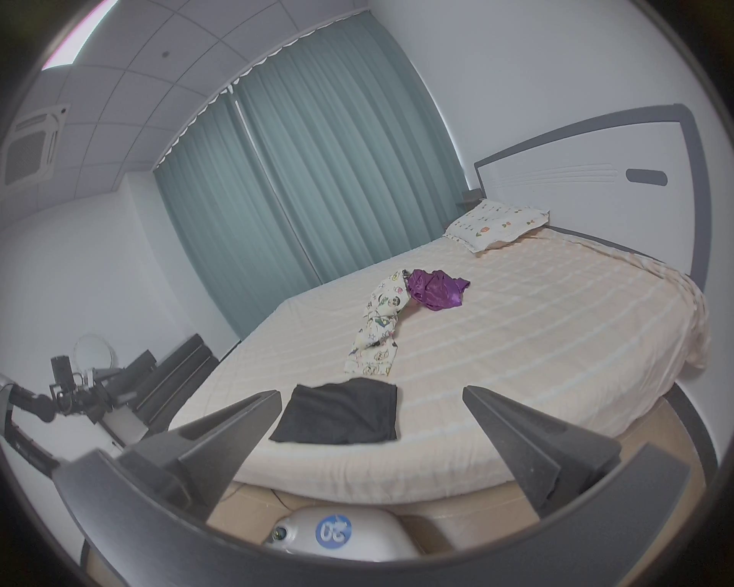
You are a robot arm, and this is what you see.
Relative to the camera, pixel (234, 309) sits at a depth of 2.348 meters.
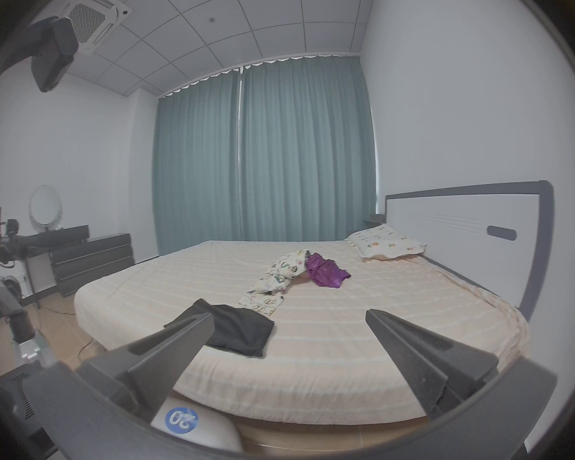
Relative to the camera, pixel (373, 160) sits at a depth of 1.774 meters.
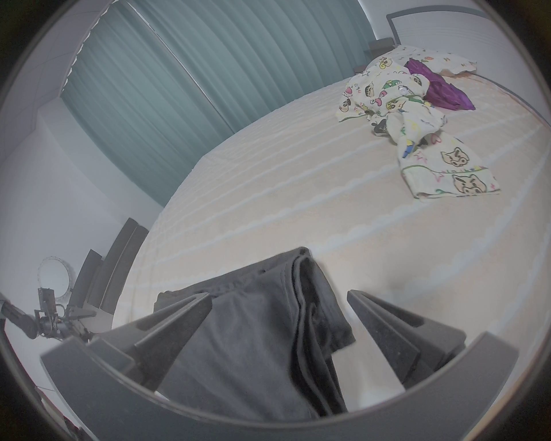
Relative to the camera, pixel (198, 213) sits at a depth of 0.408 meters.
